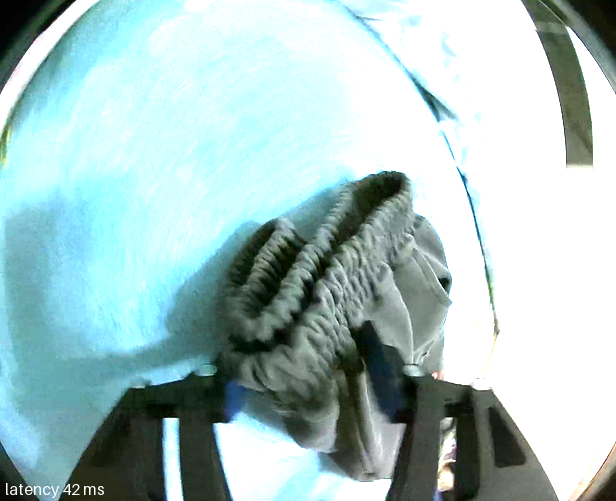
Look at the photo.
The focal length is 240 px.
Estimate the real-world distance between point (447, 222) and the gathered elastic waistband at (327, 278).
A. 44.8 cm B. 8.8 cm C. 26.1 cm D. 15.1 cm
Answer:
C.
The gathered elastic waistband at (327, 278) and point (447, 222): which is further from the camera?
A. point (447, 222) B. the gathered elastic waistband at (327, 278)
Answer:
A.
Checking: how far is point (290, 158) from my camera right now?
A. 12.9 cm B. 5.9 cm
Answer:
A.
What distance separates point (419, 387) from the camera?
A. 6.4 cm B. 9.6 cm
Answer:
A.
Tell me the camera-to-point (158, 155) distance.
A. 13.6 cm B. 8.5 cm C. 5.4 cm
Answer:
B.
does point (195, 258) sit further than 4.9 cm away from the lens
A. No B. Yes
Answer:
B.
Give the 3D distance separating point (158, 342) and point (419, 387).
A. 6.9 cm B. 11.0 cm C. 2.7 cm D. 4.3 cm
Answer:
B.
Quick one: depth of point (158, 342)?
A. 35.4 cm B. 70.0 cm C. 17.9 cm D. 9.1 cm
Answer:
D.
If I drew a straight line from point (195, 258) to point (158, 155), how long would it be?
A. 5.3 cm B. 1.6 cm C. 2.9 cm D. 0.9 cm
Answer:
A.
